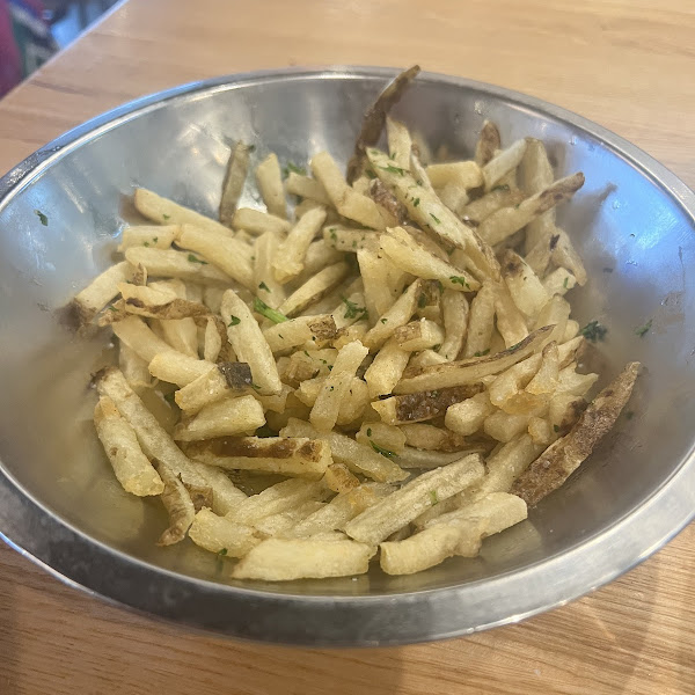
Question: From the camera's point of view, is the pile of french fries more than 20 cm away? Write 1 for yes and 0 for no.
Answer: 1

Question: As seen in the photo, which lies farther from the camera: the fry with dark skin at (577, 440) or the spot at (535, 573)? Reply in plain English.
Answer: It would be the fry with dark skin at (577, 440).

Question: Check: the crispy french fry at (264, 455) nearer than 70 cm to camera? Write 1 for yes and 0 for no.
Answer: 1

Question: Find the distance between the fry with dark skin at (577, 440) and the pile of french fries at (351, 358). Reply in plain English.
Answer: I get 8.2 cm.

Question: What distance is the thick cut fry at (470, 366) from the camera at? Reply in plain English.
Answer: 34.5 cm or so.

